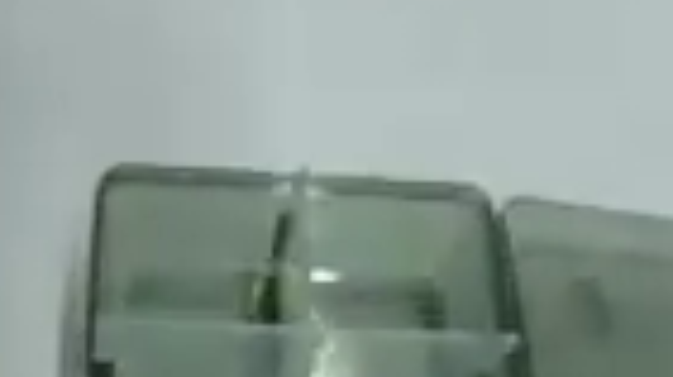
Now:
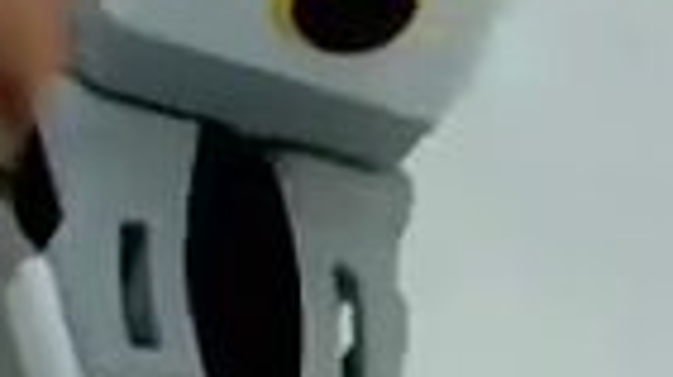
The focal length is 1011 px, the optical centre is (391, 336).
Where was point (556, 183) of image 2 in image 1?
out of view
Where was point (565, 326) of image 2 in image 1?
out of view
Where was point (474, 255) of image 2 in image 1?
out of view
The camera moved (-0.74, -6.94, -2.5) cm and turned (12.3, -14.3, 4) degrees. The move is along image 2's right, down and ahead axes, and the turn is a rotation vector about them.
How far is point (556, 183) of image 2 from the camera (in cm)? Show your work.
In image 1: out of view, so can't triangulate
Depth by eye ≈ 51.2 cm
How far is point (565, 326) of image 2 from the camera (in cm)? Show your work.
In image 1: out of view, so can't triangulate
Depth by eye ≈ 45.0 cm
